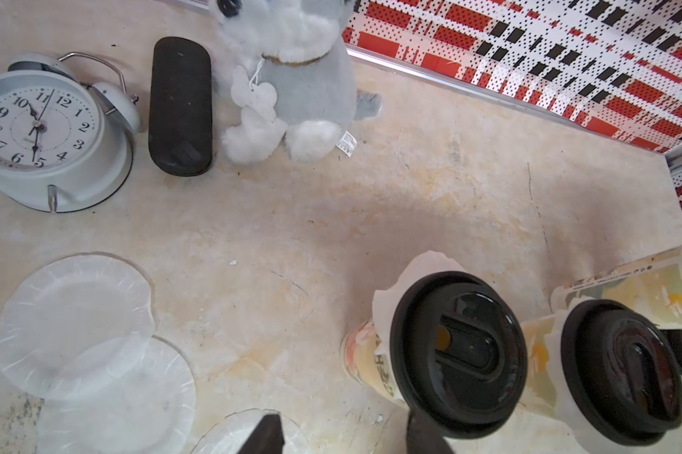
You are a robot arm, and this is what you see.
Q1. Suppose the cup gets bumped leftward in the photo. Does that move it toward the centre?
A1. yes

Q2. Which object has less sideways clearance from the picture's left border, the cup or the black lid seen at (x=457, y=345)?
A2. the black lid

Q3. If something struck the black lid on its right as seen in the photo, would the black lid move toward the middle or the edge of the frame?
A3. the middle

